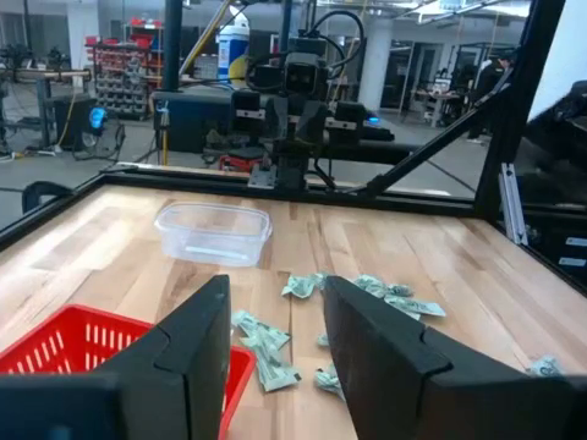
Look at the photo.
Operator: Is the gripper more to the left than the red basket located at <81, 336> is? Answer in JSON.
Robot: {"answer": false}
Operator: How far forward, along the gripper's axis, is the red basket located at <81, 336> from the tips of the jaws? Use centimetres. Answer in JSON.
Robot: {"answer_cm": 14.2}
